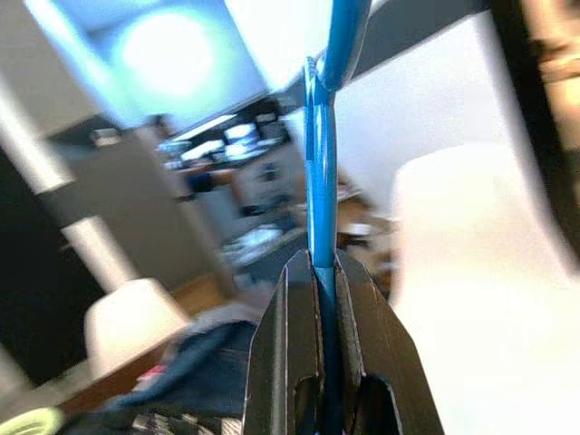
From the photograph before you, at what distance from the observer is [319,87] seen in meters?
0.095

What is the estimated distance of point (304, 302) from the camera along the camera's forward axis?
0.077 metres

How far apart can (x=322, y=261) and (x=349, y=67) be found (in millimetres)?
47

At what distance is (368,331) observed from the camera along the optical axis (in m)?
0.071

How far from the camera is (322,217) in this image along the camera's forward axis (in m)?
0.091

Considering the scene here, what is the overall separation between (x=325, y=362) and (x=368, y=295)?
16 millimetres

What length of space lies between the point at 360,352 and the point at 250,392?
0.021 meters

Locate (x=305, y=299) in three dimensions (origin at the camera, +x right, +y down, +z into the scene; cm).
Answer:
(0.4, 1.8, 7.7)

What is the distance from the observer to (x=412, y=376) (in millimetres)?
64

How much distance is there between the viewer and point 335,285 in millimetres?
86

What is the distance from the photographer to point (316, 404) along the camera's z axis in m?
0.063

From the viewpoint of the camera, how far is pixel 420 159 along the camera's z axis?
85.8 cm

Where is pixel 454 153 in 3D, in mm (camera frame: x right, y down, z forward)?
(370, -129, 817)

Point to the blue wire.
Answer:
(323, 182)

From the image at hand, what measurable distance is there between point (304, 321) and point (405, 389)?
0.021m
